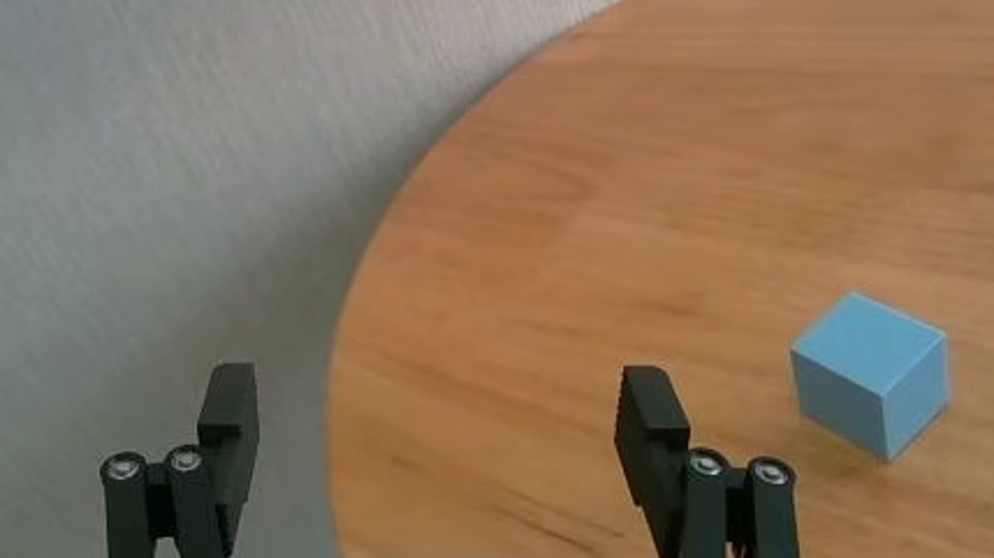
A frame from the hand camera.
The width of the light blue block is 45 millimetres.
